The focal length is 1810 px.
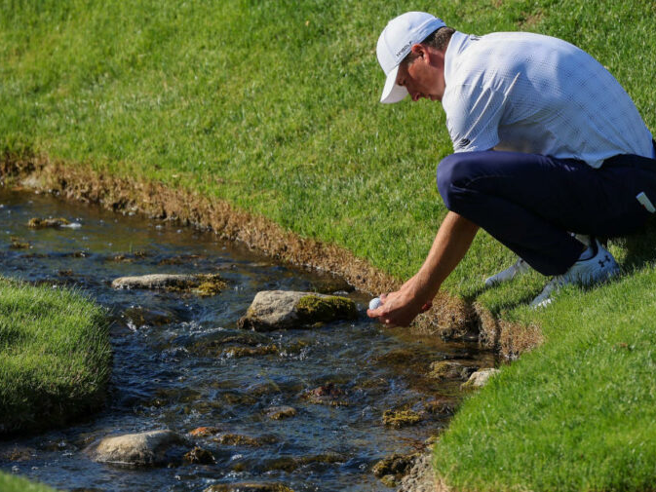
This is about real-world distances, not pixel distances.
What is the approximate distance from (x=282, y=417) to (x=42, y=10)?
25.4 meters

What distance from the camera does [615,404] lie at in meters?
10.5

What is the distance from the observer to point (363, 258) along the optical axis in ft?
66.4

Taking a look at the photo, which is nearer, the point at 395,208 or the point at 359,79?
the point at 395,208

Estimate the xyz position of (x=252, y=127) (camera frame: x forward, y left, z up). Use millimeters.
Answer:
(27093, 1126, 1784)

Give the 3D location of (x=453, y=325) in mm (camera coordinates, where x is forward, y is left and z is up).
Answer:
(16954, -1180, -750)

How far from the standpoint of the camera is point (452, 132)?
535 inches

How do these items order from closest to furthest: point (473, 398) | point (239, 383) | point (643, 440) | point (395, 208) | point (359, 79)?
point (643, 440) < point (473, 398) < point (239, 383) < point (395, 208) < point (359, 79)

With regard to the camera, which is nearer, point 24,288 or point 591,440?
point 591,440

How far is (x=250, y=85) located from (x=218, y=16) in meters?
3.86

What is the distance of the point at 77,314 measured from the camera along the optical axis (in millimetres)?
16123

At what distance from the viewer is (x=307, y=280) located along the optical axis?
20.6 meters

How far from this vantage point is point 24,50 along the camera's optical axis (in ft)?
118

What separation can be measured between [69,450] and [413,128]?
12.1 meters

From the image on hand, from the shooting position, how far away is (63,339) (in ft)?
49.4

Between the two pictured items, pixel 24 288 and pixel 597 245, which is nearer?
pixel 597 245

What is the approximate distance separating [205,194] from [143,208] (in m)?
1.76

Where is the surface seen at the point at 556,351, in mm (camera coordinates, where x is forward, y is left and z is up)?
(12337, -1558, -719)

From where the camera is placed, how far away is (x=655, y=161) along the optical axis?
46.8ft

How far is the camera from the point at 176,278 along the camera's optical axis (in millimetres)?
20108

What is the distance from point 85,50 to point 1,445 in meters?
22.3

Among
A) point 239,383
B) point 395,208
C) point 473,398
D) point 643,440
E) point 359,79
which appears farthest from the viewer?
point 359,79

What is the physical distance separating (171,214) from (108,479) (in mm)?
14252
